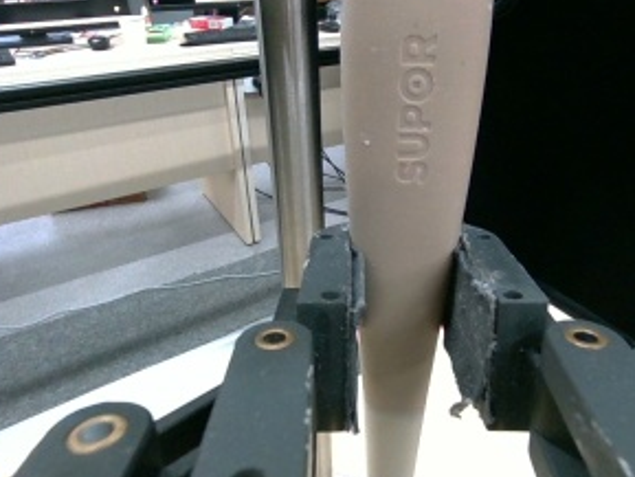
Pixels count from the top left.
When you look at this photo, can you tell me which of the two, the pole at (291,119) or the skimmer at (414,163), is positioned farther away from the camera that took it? pole
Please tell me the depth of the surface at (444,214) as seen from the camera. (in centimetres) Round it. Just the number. 9
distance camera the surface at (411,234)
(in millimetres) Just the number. 91
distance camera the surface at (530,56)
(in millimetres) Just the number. 953
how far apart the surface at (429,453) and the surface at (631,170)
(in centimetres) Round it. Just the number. 68
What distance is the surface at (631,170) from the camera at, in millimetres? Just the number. 808
